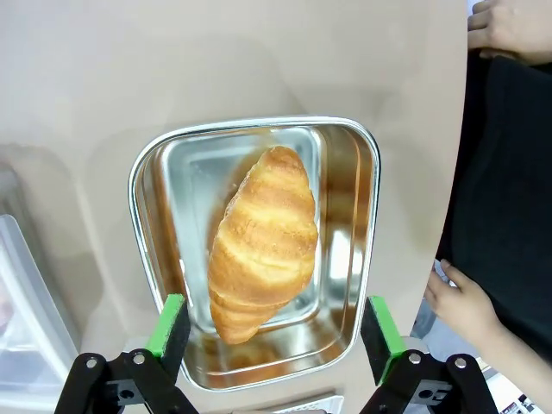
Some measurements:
(1) Width of the croissant near [263, 242] please.
Solution: The real-world width of the croissant near [263, 242] is close to 6.1 centimeters.
(2) In three-dimensional space, how far apart are the croissant near [263, 242] and the metal tin near [349, 260]?
Solution: The actual distance between the croissant near [263, 242] and the metal tin near [349, 260] is close to 6.4 centimeters.
(3) what depth is the metal tin near [349, 260] at
Solution: From the lens, the metal tin near [349, 260] is about 20.1 centimeters away.
